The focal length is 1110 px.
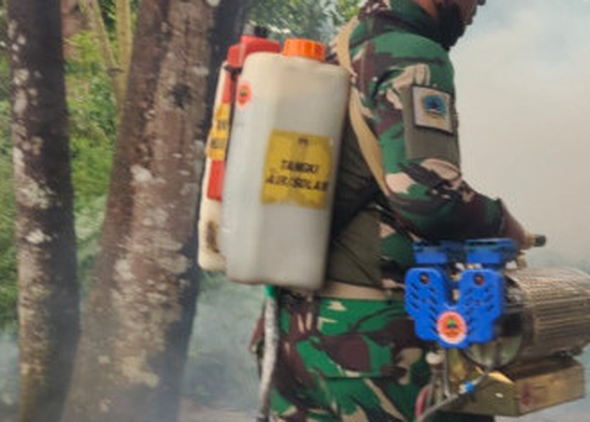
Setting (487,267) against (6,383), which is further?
(6,383)

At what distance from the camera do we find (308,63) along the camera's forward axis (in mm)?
2741

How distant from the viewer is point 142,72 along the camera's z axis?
451 cm

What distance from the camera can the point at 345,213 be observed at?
2.86 meters

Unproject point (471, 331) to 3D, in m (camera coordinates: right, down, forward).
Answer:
(0.40, 0.27, 2.51)

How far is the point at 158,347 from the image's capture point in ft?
15.1

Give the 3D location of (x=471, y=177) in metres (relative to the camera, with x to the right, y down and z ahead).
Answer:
(1.77, -0.33, 11.10)

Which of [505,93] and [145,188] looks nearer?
[145,188]

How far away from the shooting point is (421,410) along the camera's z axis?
2.72 m

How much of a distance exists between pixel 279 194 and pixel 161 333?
1.98 metres

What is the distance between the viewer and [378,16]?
282 cm

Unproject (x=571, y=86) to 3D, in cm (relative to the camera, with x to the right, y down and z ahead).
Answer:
(279, -126, 1108)

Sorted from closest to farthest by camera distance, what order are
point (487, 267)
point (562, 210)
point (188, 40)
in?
point (487, 267), point (188, 40), point (562, 210)

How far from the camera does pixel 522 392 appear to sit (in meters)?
2.60

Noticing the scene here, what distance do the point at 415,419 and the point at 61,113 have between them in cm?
266

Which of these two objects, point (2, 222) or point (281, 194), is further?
point (2, 222)

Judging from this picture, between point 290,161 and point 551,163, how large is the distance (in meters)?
8.12

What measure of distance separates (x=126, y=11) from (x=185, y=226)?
3.26 metres

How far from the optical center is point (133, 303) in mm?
4560

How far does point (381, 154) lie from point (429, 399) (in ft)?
2.00

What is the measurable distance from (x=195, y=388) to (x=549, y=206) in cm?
456

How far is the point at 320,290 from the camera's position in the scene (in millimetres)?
2853

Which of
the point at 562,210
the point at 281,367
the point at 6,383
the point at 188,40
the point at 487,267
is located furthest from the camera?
the point at 562,210
